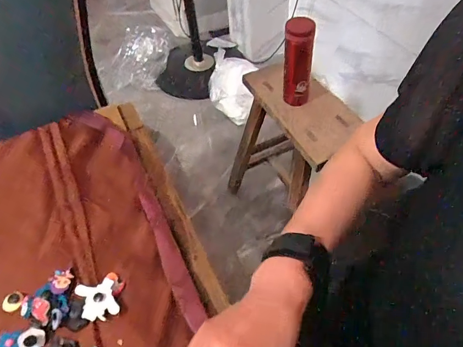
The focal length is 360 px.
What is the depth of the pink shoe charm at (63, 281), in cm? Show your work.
Edges: (48, 279), (74, 279)
Real size: about 2.9 cm
Apparent size = 74 - 48 = 26 px
Distance = focal length * real size / apparent size = 360 * 2.9 / 26 = 40.2 cm
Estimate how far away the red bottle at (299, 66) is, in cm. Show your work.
Edges: (300, 16), (297, 106)
Real size: about 19.5 cm
Apparent size = sqrt((300 - 297)^2 + (106 - 16)^2) = 90 px
Distance = focal length * real size / apparent size = 360 * 19.5 / 90 = 78.0 cm
